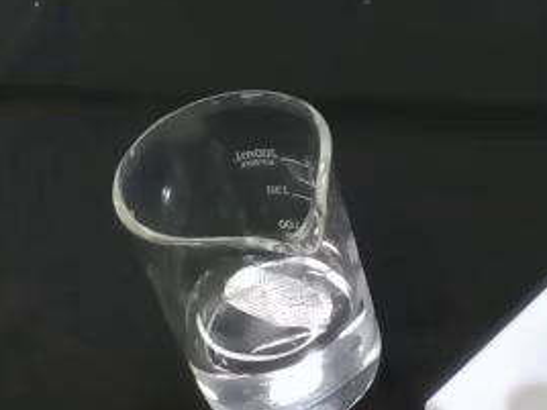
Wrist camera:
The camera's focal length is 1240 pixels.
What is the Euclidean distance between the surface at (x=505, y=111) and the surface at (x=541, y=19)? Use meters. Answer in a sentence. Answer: The surface at (x=541, y=19) lies at a distance from the surface at (x=505, y=111) of about 0.063 m.
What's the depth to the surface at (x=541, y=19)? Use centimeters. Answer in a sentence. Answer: The range from the camera to the surface at (x=541, y=19) is 54.7 cm.
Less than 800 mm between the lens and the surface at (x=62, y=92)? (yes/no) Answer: Yes
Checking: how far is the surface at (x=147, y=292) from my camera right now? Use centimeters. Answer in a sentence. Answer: The depth of the surface at (x=147, y=292) is 48.4 cm.
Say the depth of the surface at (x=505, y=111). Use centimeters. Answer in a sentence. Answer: The estimated depth of the surface at (x=505, y=111) from the camera is 50.9 cm.
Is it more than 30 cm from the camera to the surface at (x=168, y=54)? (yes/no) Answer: Yes
